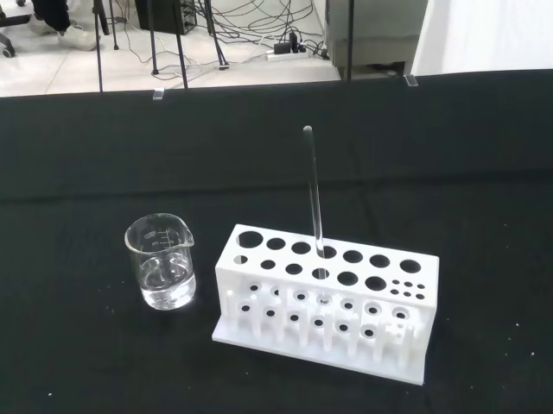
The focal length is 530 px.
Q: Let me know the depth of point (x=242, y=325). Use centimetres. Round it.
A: 59 centimetres
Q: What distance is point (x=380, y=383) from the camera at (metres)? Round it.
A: 0.55 metres
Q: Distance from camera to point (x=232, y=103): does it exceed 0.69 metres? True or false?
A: True
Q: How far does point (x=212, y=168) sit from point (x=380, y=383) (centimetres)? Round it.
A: 44 centimetres
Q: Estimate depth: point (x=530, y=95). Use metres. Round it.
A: 0.99 metres
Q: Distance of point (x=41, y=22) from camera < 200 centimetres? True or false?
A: False
